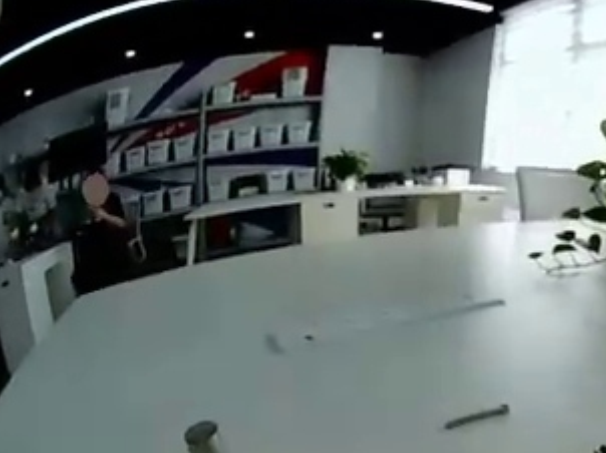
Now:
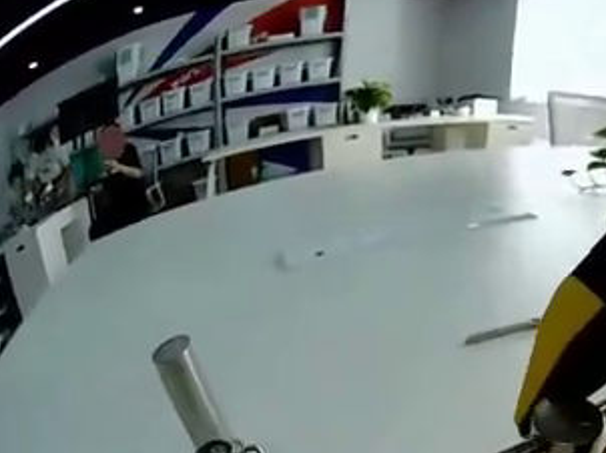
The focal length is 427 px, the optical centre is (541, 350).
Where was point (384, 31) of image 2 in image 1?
[362, 96]
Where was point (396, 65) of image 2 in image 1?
[373, 131]
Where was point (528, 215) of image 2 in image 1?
[498, 301]
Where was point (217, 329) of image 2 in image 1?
[220, 405]
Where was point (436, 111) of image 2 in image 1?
[410, 180]
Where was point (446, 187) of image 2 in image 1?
[422, 270]
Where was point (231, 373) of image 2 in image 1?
[239, 448]
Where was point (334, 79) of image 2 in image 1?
[312, 143]
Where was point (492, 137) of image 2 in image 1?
[464, 208]
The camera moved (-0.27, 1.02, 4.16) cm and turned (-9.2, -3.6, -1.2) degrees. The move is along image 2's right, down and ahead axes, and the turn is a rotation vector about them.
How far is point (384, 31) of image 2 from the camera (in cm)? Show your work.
Same point in image 1: (362, 96)
Lens distortion: too large to triangulate
Depth by eye ≈ 381.1 cm
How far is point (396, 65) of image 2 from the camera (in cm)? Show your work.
Same point in image 1: (373, 131)
Lens distortion: too large to triangulate
Depth by eye ≈ 411.5 cm
